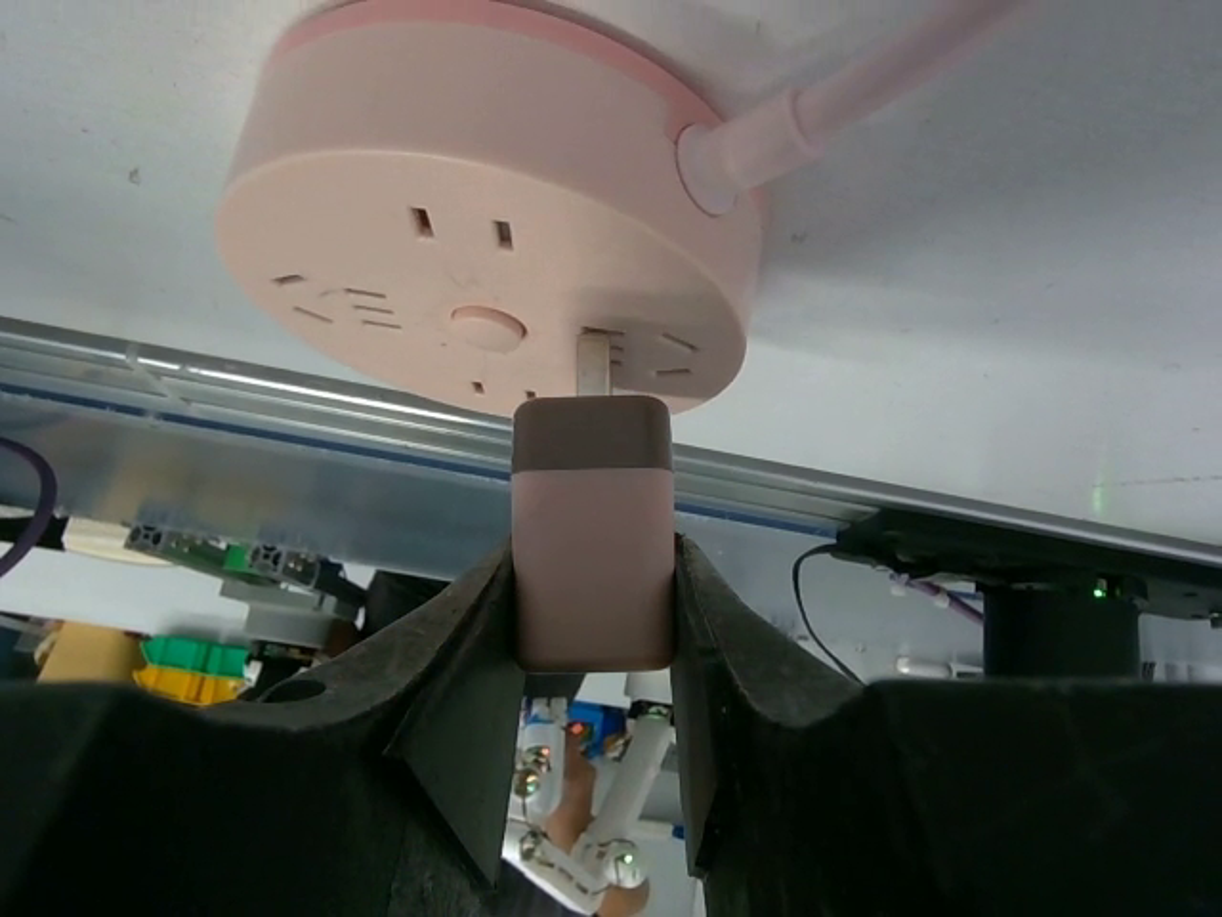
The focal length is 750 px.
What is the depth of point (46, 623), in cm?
212.9
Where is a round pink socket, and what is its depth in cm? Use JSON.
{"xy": [382, 211], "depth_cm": 11.3}
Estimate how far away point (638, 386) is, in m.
0.161
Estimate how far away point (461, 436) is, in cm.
30.8
